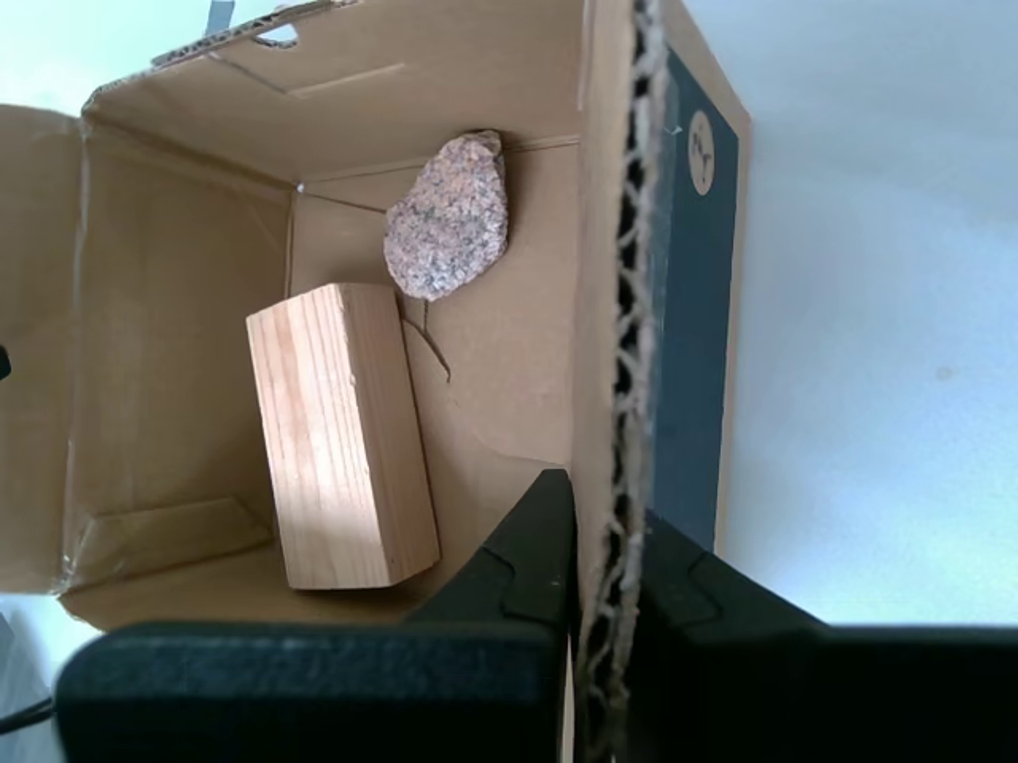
Operator: distance camera the wooden block located at (x=355, y=512)
Measure in cm. Reply in plain English.
Robot: I'd estimate 24.2 centimetres.
Operator: Report the point-to-point distance between the wooden block located at (x=355, y=512) and the rock located at (x=447, y=231). Measure in cm. Reply in plain English.
Robot: My estimate is 11.5 centimetres.
Operator: If you measured the wooden block located at (x=355, y=512) with a tape, what would you get along its longest side in cm? Reply in plain English.
Robot: Somewhere around 11.9 centimetres.
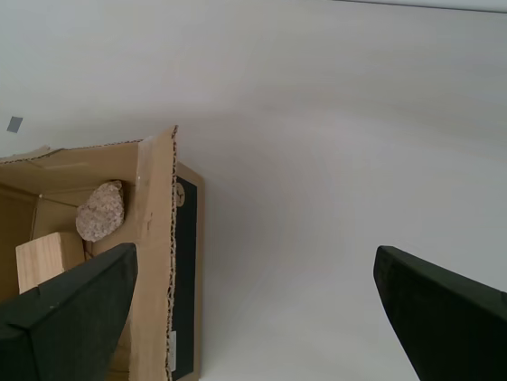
Operator: distance camera the rock located at (x=99, y=216)
Measure in cm. Reply in plain English.
Robot: I'd estimate 36.5 centimetres.
Operator: Report the point-to-point distance between the wooden block located at (x=48, y=256) and the rock located at (x=99, y=216). Measure in cm. Reply in plain English.
Robot: My estimate is 6.4 centimetres.
